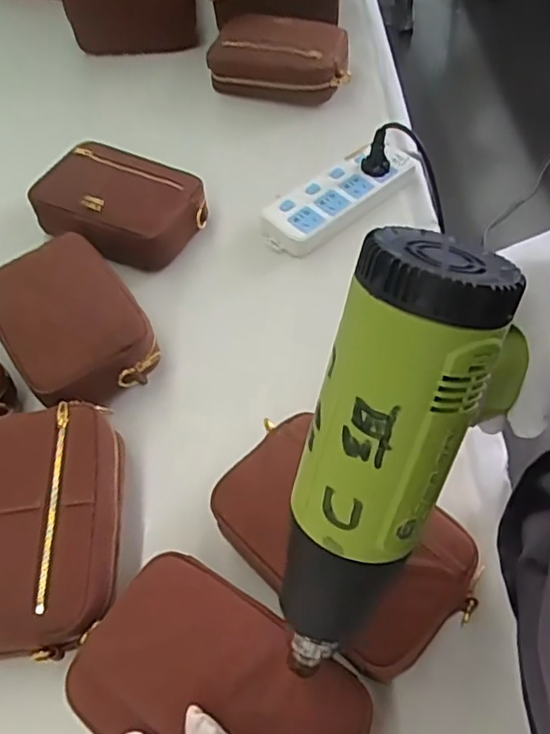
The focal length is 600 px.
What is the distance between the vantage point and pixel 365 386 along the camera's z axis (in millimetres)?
259

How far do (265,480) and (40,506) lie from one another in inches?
6.88

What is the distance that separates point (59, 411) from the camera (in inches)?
20.41

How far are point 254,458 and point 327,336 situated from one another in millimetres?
196

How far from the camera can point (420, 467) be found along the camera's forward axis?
0.886 ft

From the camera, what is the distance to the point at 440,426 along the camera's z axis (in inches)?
10.19

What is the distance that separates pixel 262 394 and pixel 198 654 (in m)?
0.255

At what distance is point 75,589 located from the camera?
1.458 feet

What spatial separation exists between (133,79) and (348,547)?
80.7cm

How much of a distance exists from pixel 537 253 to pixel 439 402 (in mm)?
111

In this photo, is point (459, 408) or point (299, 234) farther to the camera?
point (299, 234)

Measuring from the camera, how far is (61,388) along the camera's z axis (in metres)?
0.538

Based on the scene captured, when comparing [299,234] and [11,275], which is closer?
[11,275]

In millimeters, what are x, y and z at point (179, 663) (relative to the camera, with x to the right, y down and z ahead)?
(-64, 198, 411)

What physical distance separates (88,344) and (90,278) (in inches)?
3.02

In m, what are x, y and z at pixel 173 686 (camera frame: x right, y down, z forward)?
(-0.067, 0.209, 0.404)

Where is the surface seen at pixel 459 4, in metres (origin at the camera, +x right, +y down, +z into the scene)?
(0.607, -1.193, 1.934)

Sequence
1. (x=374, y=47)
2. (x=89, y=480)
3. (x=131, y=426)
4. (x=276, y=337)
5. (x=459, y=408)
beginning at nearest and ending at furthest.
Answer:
1. (x=459, y=408)
2. (x=89, y=480)
3. (x=131, y=426)
4. (x=276, y=337)
5. (x=374, y=47)

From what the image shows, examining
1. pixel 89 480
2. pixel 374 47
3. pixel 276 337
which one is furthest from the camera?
pixel 374 47

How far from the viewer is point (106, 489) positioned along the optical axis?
1.619 ft

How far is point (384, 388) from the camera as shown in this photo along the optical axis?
0.254 metres

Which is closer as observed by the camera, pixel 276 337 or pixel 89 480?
pixel 89 480

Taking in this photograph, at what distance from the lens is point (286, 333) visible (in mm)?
645
